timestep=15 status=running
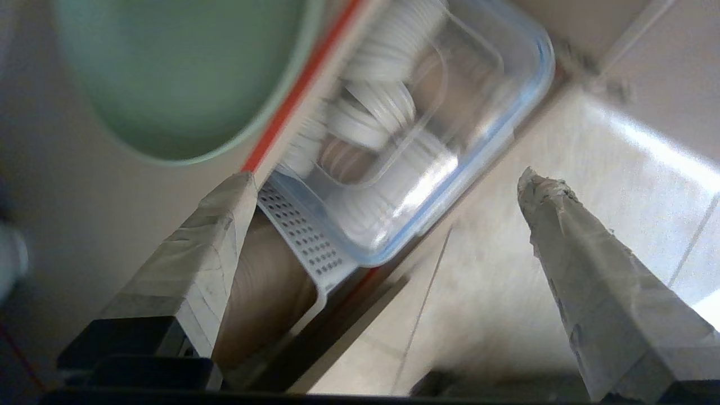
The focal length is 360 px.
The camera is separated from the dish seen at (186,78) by 24.1 cm.
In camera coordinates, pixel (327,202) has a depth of 44.9 cm.
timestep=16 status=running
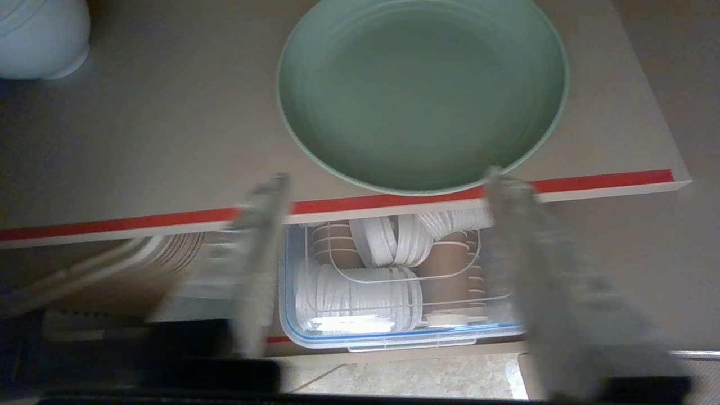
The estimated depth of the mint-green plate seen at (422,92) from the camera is 29.0 cm.
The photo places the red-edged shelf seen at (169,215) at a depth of 26.2 cm.
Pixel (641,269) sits 28.5 cm from the camera.
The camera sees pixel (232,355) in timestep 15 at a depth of 48.5 cm.
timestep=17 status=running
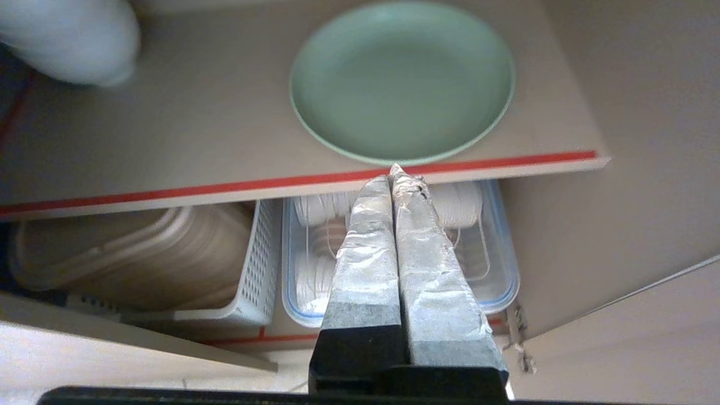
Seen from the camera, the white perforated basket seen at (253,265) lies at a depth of 56.0 cm.
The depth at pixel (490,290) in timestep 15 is 67.0 cm.
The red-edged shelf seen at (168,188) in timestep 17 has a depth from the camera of 32.8 cm.
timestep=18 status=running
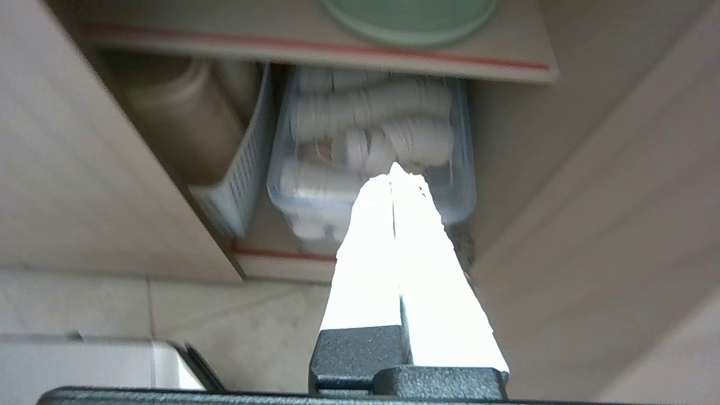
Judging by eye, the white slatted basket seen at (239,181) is 61.7 cm from the camera.
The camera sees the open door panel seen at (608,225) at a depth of 29.9 cm.
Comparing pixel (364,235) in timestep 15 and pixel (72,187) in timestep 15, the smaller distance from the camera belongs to pixel (72,187) in timestep 15.
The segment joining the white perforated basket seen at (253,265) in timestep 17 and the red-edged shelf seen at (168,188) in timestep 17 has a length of 25.6 cm.
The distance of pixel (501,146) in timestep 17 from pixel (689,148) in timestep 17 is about 12.4 cm.
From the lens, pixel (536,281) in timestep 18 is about 40.9 cm away.
